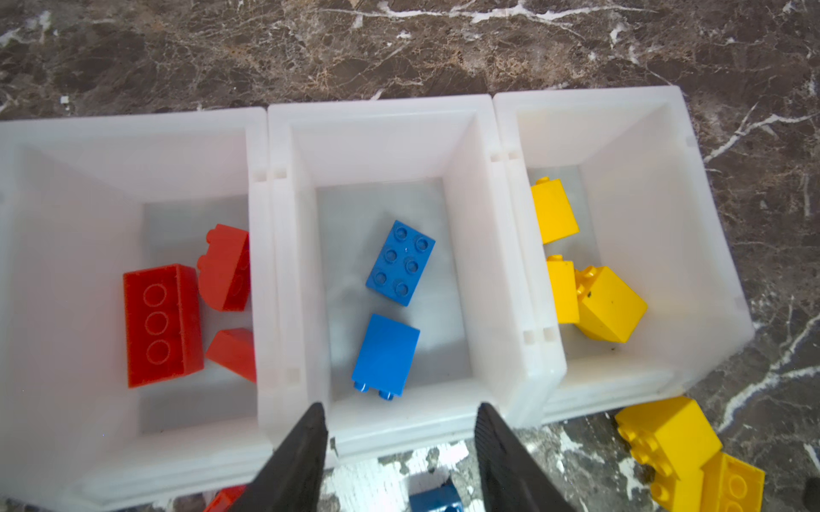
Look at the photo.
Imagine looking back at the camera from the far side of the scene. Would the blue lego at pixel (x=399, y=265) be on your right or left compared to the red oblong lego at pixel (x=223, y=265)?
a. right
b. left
b.

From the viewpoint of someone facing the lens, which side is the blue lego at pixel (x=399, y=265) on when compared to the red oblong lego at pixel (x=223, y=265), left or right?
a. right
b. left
b.

